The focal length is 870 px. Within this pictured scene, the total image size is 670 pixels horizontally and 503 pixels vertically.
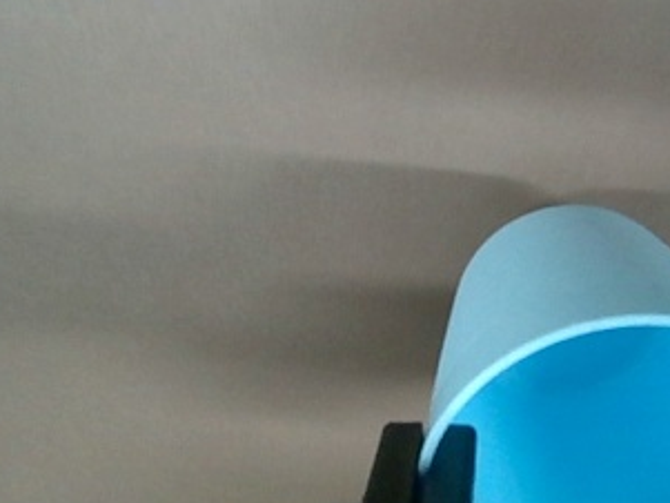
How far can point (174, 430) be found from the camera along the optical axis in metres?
0.270

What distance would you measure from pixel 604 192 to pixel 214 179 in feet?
0.349

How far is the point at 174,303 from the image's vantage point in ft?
0.837

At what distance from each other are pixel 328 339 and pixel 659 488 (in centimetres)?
10.3

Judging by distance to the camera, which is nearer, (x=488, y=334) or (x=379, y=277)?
(x=488, y=334)

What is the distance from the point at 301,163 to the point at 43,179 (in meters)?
0.069

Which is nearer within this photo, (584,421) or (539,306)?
(539,306)

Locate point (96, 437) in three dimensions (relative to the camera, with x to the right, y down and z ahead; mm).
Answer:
(-68, 54, 273)

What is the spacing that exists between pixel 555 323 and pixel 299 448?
0.148 meters

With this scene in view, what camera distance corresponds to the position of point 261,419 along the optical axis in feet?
0.873

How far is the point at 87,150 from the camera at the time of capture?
0.792ft

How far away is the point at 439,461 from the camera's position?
0.485ft

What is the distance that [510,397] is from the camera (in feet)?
0.778

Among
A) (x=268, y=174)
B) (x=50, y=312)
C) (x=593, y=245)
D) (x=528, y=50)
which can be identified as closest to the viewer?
(x=593, y=245)

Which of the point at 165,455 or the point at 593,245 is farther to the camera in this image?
the point at 165,455

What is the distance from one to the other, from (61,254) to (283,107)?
0.247 feet

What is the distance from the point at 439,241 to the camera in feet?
0.787

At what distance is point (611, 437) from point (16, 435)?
173mm

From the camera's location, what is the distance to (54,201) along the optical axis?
0.247m

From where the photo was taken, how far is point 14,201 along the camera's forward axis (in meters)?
0.249

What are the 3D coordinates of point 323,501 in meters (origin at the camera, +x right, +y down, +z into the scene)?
(-0.002, 0.076, 0.275)

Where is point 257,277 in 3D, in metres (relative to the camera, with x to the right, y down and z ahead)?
(-0.021, 0.007, 0.250)

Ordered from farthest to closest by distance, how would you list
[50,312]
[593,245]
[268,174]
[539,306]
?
[50,312] → [268,174] → [593,245] → [539,306]
